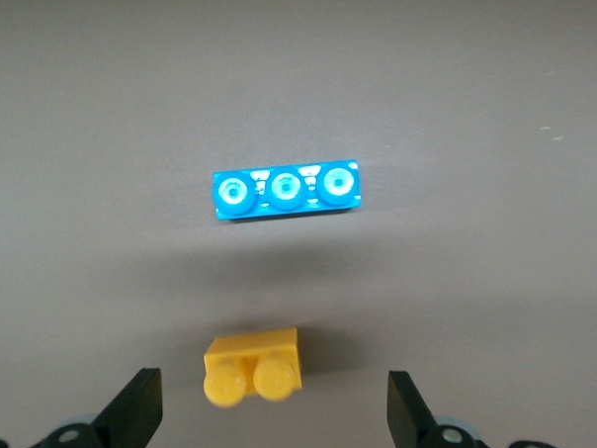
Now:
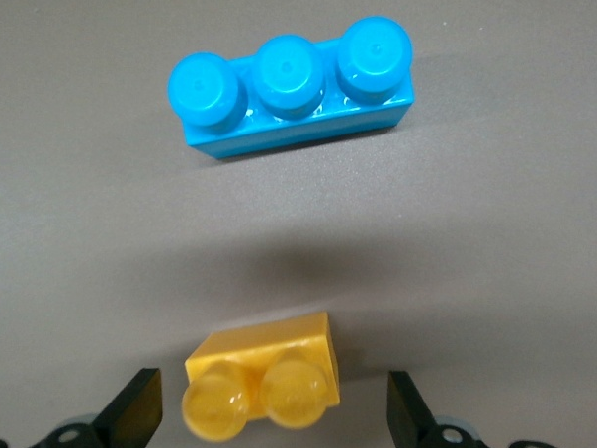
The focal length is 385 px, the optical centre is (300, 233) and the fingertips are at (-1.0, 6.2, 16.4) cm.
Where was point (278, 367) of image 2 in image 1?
[265, 362]
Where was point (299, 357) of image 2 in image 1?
[279, 356]
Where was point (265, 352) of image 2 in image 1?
[257, 352]
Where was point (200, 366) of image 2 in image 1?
[214, 359]
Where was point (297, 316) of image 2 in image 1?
[278, 330]
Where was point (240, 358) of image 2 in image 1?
[241, 355]
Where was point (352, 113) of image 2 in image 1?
[323, 209]
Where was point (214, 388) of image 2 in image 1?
[224, 373]
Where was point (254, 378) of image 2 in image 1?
[250, 368]
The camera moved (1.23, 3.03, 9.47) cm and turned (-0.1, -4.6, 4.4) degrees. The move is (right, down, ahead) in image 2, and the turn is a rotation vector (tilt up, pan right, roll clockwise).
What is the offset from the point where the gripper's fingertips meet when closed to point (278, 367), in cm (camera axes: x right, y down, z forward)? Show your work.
Same point in image 1: (265, 362)
Lens distortion: small
Without the rotation = (265, 362) rotated by (0.1, 4.6, -4.4) degrees = (306, 362)
Parallax in x = 306 − 278 = 28 px
Pixels from centre = 306 − 300 = 6 px
Depth = (focal length × move right − pixels from centre × move ahead) ÷ parallax = (385 × 1.23 − 6 × 9.47) ÷ 28 = (473.55 − 56.82) ÷ 28 = 416.73 ÷ 28 = 14.9 cm
Right of the camera = (x − centre x) × depth ÷ focal length = (278 − 300) × 14.9 ÷ 385 = -0.9 cm
Down from the camera = (y − centre y) × depth ÷ focal length = (367 − 233) × 14.9 ÷ 385 = 5.2 cm
From the fingertips = (right, down, depth) − fingertips = (-0.9, 5.2, 14.9) − (-1.0, 6.2, 16.4) = (0.1, -1.0, -1.5) cm
Between the fingers? maybe
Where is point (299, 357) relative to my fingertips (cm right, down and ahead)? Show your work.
Same point in image 1: (279, 356)
Lens distortion: small
Without the rotation = (279, 356) rotated by (0.1, 4.6, -4.4) degrees = (319, 355)
Parallax in x = 319 − 299 = 20 px
Pixels from centre = 319 − 300 = 19 px
Depth = (focal length × move right − pixels from centre × move ahead) ÷ parallax = (385 × 1.23 − 19 × 9.47) ÷ 20 = (473.55 − 179.93) ÷ 20 = 293.62 ÷ 20 = 14.7 cm
Right of the camera = (x − centre x) × depth ÷ focal length = (299 − 300) × 14.7 ÷ 385 = 0.0 cm
Down from the camera = (y − centre y) × depth ÷ focal length = (357 − 233) × 14.7 ÷ 385 = 4.7 cm
From the fingertips = (right, down, depth) − fingertips = (0.0, 4.7, 14.7) − (-1.0, 6.2, 16.4) = (1.0, -1.5, -1.7) cm
Between the fingers? maybe
